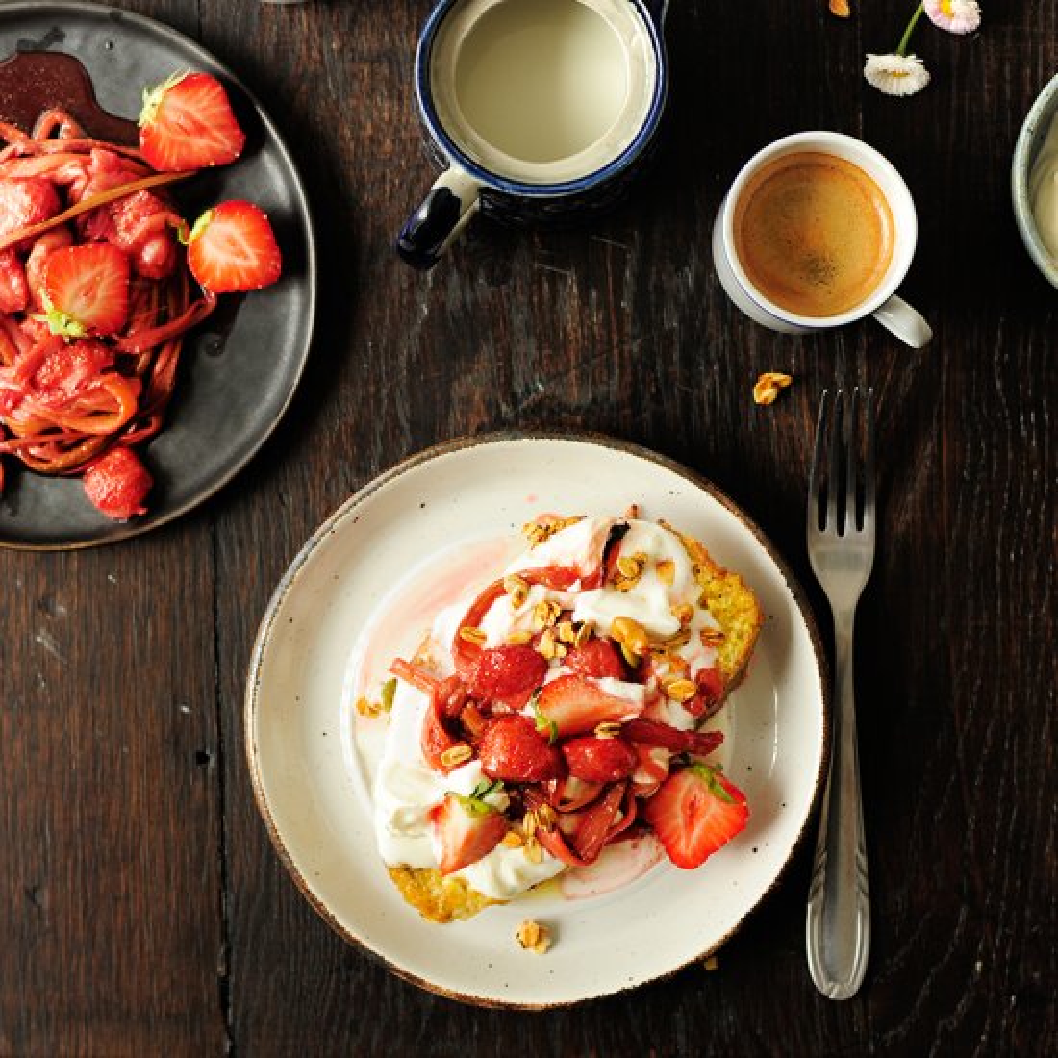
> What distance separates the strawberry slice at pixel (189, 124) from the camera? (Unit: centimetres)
62.0 cm
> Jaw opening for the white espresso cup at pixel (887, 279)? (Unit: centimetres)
6.7 cm
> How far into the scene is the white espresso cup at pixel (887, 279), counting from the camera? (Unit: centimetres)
61.4 cm
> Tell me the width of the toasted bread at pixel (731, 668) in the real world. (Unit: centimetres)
9.4 cm
